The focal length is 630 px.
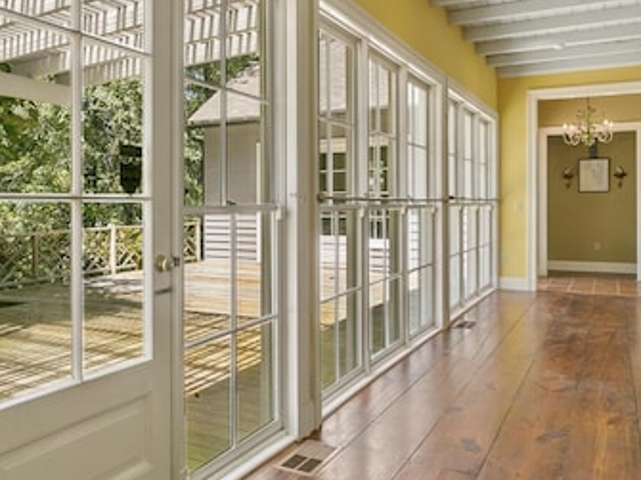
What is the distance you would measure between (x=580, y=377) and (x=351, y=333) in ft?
4.85

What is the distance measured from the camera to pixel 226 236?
261cm

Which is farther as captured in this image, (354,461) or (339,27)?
(339,27)

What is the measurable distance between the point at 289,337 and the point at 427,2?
3.29 meters

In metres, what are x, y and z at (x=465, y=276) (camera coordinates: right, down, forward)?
(1.48, 0.36, 6.90)

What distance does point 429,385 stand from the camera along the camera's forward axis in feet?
13.2

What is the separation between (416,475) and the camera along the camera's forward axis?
2.71m

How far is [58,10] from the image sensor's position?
1681 mm

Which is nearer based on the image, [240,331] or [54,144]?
[54,144]

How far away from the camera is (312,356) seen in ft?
10.3

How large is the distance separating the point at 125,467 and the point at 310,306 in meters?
1.28

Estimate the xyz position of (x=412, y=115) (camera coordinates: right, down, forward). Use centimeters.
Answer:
(71, -99, 508)

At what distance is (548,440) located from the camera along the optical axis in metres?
3.15

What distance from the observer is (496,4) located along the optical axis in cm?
553

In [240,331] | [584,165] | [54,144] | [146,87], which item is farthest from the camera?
[584,165]

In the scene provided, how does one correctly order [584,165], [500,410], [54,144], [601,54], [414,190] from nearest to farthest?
[54,144], [500,410], [414,190], [601,54], [584,165]

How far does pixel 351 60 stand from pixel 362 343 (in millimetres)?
1750

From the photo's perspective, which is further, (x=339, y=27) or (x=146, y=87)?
(x=339, y=27)

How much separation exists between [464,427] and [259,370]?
1096 mm

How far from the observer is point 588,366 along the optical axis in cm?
456

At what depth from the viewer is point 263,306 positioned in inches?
113

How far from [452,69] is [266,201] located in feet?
12.1

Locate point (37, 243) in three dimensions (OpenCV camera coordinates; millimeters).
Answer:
(-783, 12, 1677)
